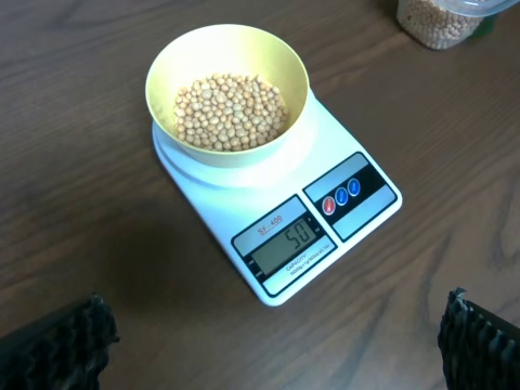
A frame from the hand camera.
Is the breadth of the display smaller than 4 cm? yes
real length of the display? (in cm) 5.1 cm
What's the depth to the display? (in cm) 27.9 cm
